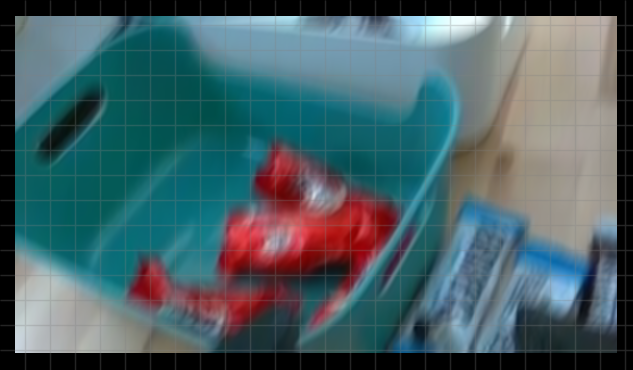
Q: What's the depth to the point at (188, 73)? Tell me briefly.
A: 14.3 inches or so.
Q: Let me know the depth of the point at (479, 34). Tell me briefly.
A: 11.1 inches from the camera.
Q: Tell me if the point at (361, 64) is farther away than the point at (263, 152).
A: No.
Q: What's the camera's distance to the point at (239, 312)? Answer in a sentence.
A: The point at (239, 312) sits about 11.0 inches away.
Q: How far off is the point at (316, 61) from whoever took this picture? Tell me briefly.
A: Roughly 12.5 inches from the viewpoint.
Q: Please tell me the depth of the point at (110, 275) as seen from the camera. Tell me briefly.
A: Roughly 13.4 inches from the viewpoint.
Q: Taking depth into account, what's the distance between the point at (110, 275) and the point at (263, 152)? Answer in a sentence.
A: I get 4.2 inches.
